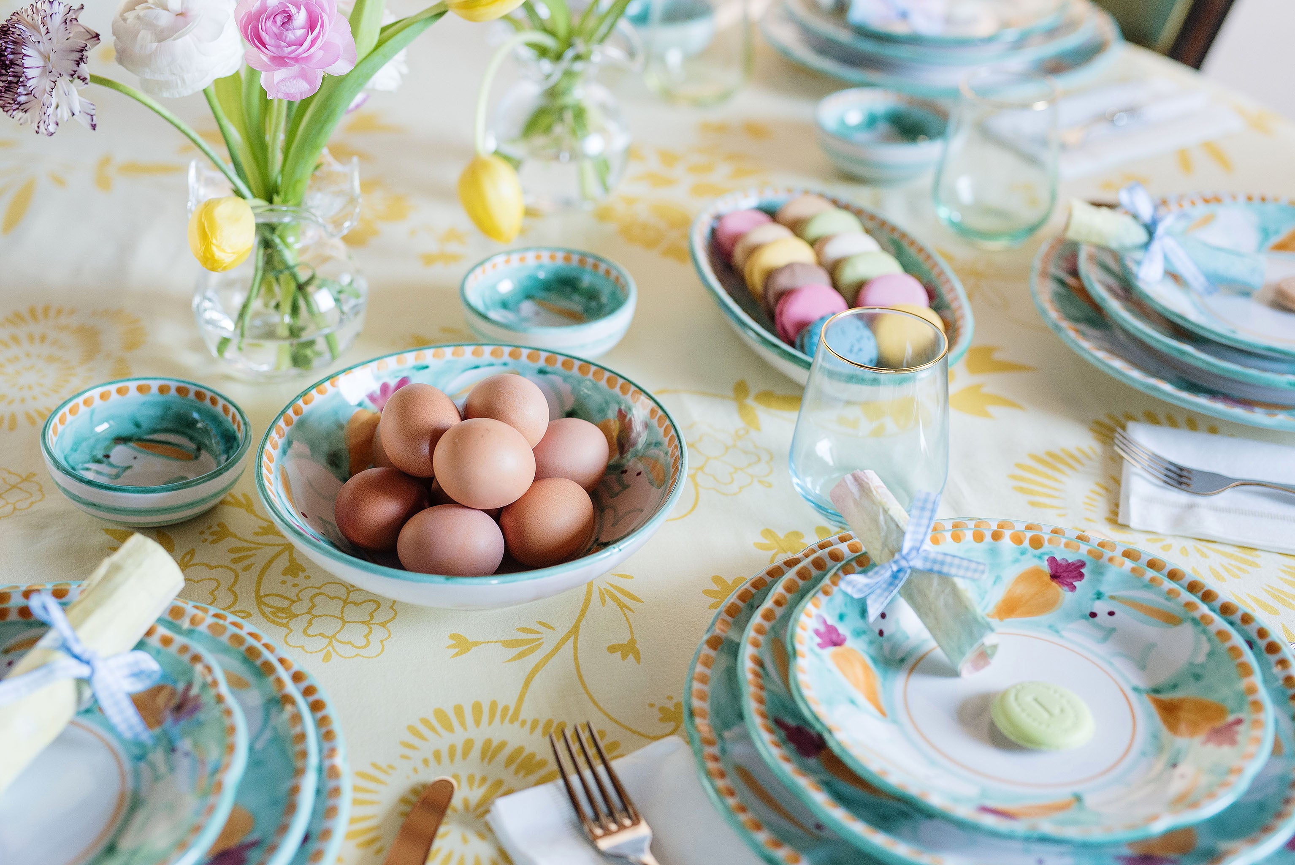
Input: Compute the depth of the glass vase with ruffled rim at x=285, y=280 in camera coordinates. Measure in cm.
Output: 80.3
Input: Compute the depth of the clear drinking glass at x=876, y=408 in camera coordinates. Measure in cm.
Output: 70.3
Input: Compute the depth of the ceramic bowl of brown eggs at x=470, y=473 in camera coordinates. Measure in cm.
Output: 65.3
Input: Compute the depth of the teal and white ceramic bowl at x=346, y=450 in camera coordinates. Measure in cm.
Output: 72.3
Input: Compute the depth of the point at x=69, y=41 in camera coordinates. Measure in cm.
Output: 66.1
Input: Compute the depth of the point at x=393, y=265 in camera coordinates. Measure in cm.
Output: 93.8
